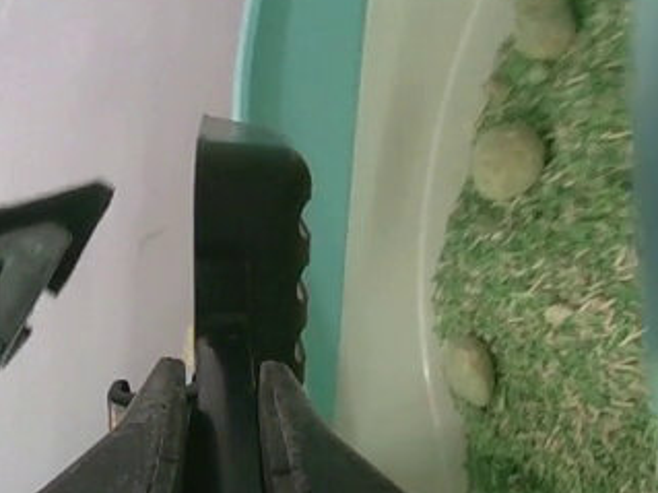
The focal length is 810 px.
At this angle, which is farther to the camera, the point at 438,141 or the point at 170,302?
the point at 170,302

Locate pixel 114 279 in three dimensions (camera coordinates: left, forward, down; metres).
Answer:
(0.224, 0.821, 0.034)

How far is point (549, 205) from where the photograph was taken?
1.265 feet

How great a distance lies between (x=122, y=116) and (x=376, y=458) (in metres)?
0.49

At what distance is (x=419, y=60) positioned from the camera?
0.42 m

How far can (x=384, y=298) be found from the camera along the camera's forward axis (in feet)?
1.41

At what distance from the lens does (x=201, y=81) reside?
81.1 cm

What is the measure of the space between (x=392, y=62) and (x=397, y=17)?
2.2cm

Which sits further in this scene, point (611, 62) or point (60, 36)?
point (60, 36)

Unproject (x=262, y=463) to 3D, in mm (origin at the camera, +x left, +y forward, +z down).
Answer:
(9, 112, 30)

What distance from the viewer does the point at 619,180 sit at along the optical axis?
1.157ft

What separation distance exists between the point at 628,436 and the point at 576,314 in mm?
56

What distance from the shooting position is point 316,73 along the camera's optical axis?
394 millimetres

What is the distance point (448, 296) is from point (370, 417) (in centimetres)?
7.6

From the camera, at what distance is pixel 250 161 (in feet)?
0.59

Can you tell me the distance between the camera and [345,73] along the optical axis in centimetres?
40.2

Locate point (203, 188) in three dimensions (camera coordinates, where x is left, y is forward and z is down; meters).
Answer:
(0.028, 0.175, -0.013)

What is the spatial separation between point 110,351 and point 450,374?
0.51 meters

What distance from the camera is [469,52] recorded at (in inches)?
16.82

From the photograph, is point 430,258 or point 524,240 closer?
point 524,240

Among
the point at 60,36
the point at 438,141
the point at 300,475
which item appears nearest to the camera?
the point at 300,475

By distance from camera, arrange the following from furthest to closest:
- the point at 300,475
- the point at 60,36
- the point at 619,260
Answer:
the point at 60,36
the point at 619,260
the point at 300,475

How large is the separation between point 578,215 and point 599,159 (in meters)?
0.03
